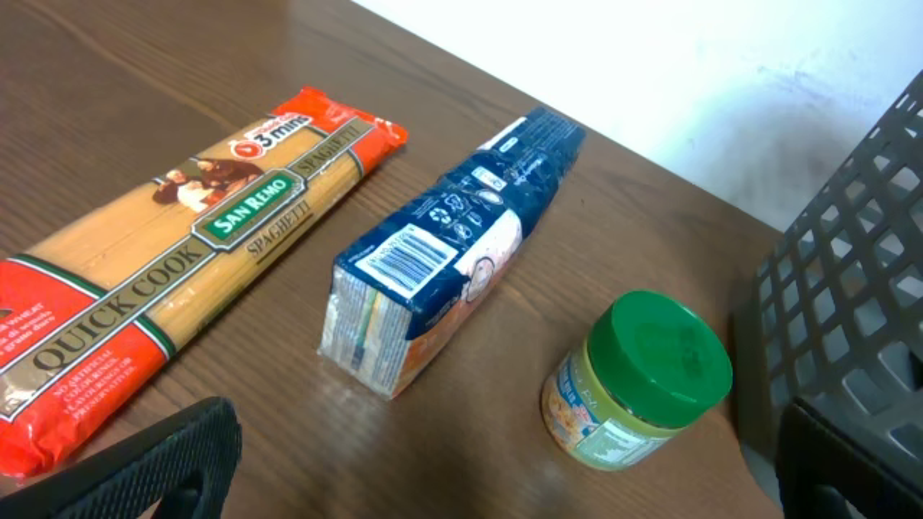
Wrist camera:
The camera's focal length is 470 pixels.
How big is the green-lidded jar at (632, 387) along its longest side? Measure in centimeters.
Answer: 10.0 centimeters
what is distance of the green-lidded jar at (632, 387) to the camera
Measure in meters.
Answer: 0.215 meters
